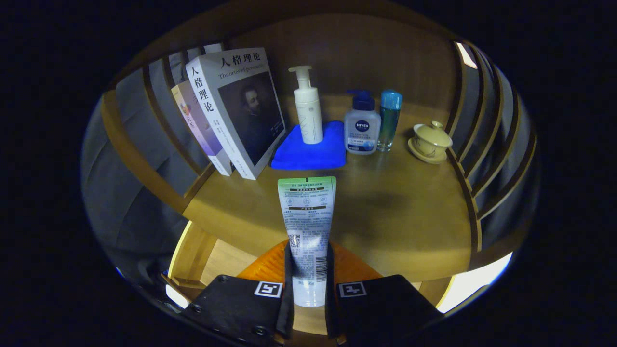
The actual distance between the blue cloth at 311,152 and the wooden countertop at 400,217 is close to 193 mm.
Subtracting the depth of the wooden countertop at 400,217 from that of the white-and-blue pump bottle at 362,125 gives 41 mm.
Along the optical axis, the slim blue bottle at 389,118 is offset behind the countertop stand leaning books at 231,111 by 30 mm.
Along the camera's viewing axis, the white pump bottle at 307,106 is 245 mm out.
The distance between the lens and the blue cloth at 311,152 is 280 mm.
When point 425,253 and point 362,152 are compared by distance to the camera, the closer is point 425,253.
